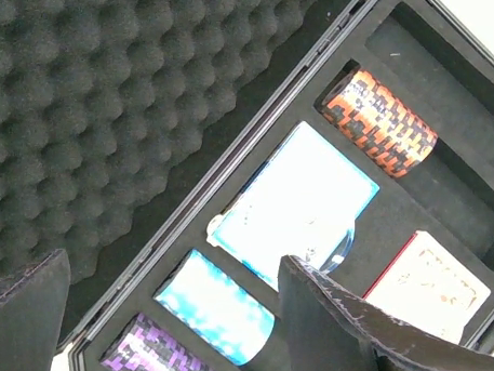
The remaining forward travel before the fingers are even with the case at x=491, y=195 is 12.5 centimetres.
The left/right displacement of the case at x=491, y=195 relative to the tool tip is 20.9 centimetres right.
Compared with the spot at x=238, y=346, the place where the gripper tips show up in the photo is higher.
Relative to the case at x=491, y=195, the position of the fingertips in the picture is lower.
